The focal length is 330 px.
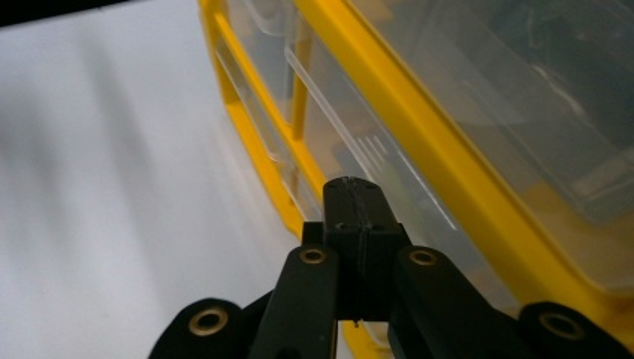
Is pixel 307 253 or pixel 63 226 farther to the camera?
pixel 63 226

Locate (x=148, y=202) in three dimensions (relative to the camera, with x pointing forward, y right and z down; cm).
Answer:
(28.9, -15.0, 2.1)

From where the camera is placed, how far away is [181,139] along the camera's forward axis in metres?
0.32

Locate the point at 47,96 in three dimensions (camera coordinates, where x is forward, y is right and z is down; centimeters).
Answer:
(33.0, -27.6, -8.5)

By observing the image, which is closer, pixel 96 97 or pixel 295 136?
pixel 295 136

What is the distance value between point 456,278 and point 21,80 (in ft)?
1.47

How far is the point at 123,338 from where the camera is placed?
0.24 m

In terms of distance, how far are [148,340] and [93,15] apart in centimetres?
37.5

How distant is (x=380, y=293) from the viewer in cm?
8.3

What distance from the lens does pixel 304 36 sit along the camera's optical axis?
0.13 meters

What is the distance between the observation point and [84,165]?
11.81 inches

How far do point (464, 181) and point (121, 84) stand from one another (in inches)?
14.85

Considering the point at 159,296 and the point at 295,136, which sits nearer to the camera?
the point at 295,136

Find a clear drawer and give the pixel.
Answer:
(352, 150)

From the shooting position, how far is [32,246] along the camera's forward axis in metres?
0.26

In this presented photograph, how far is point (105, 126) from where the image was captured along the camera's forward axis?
0.32 meters

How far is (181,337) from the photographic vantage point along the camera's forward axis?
0.181 feet
